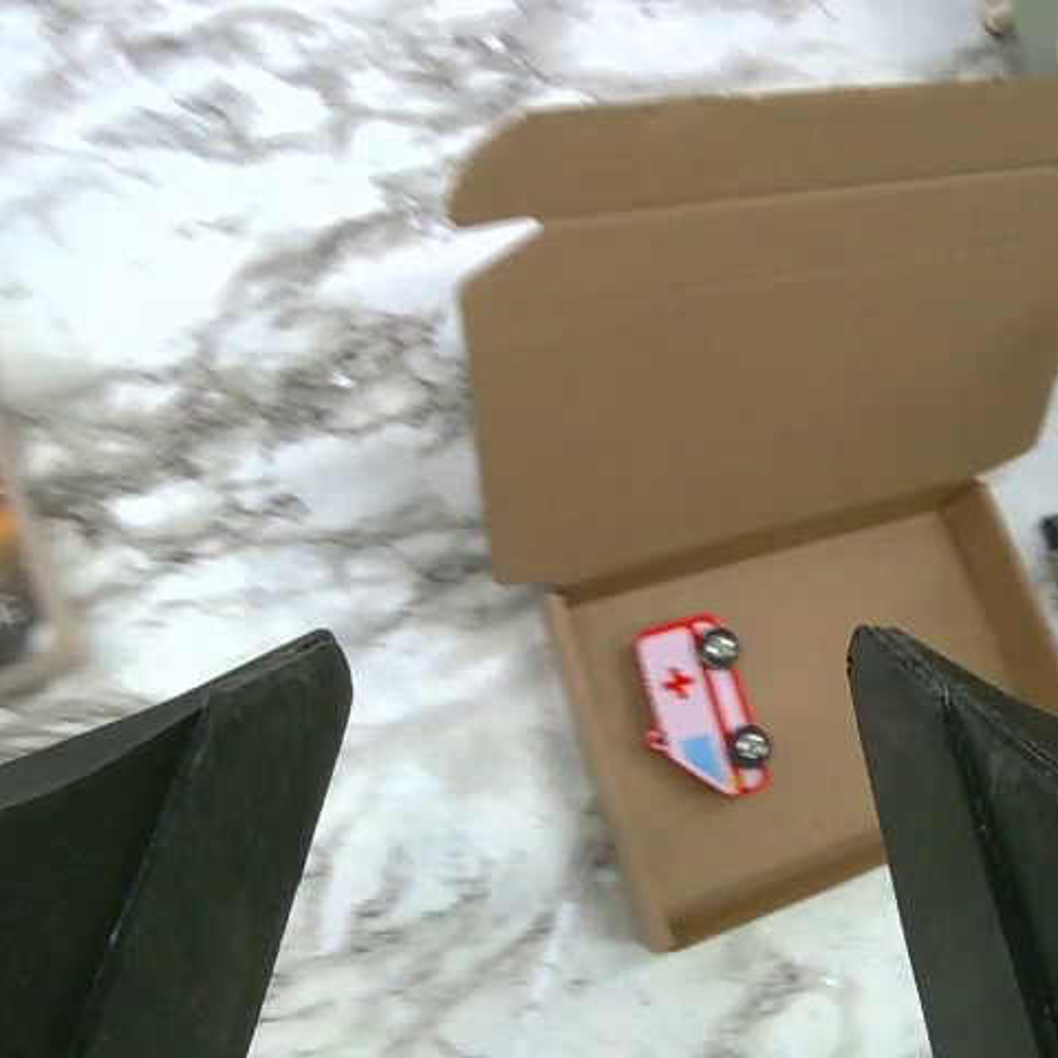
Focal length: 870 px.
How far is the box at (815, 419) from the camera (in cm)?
30.0
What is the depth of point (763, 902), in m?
0.312
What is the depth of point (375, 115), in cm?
40.0
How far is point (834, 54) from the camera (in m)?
0.489
